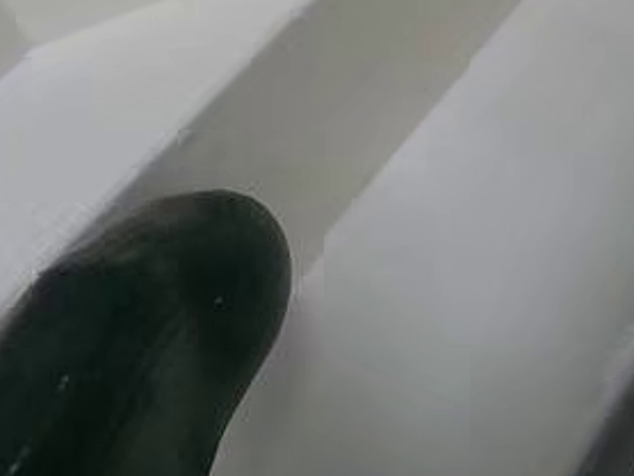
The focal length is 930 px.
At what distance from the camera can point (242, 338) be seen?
9.4 centimetres

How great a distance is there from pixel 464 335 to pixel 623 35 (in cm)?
5.8

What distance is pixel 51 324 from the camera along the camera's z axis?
69mm

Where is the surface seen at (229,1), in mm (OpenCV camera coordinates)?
(-15, -42, 166)

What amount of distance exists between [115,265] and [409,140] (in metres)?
0.072

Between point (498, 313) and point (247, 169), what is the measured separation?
0.124 ft

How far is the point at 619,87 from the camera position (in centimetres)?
13.8

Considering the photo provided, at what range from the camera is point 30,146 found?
0.160 metres

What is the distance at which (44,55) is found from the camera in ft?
0.568

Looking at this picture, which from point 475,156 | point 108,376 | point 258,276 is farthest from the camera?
point 475,156

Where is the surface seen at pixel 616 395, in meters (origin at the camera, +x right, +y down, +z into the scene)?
(0.025, 0.013, 0.076)

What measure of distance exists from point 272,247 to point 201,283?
19 mm

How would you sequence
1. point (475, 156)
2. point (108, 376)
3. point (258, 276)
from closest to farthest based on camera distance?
point (108, 376) < point (258, 276) < point (475, 156)

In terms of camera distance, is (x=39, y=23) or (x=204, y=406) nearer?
(x=204, y=406)

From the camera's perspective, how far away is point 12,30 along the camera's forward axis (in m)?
0.174

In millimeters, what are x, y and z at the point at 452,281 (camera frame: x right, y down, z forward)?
(19, 6, 127)

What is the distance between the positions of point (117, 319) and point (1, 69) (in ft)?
0.379

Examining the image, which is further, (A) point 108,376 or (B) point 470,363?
(B) point 470,363

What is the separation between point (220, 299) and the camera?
0.087 metres

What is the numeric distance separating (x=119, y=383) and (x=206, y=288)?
1.7 centimetres

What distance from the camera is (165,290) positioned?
77 millimetres

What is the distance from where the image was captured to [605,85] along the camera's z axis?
0.454 ft
